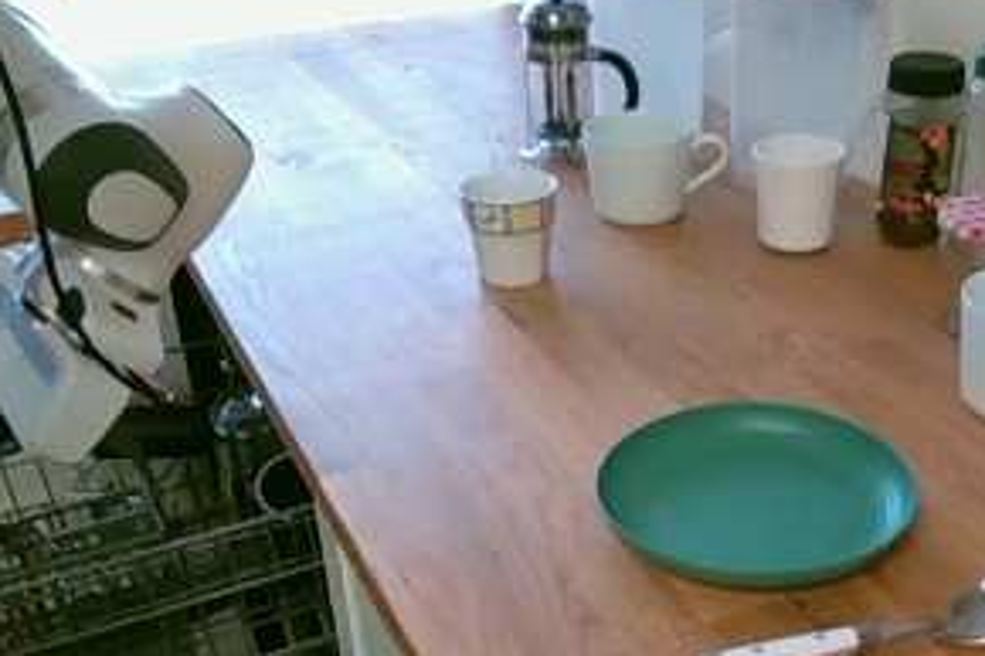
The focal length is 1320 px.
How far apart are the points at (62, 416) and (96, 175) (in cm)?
16.6
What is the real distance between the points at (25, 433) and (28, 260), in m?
0.123
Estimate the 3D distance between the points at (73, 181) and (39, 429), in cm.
17.0
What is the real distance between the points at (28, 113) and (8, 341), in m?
0.194
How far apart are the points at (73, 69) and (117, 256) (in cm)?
12.3
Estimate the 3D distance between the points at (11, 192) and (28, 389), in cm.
14.3
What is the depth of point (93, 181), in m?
0.813
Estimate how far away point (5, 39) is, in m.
0.830
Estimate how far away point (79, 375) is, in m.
0.873
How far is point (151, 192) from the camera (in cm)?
84.9
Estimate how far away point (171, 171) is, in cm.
86.2
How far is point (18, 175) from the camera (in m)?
0.804
